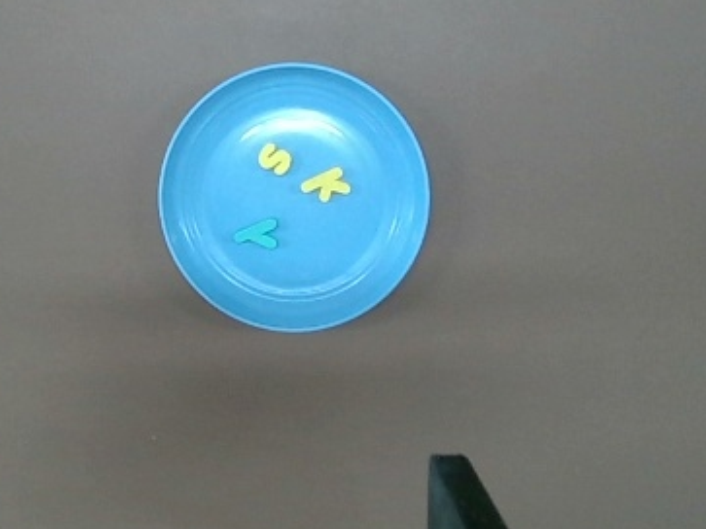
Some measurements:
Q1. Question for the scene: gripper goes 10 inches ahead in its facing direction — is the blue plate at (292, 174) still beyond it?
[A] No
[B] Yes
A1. B

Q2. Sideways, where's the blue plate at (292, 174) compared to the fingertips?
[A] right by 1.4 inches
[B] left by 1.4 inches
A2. A

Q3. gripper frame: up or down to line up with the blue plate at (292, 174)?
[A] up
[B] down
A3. A

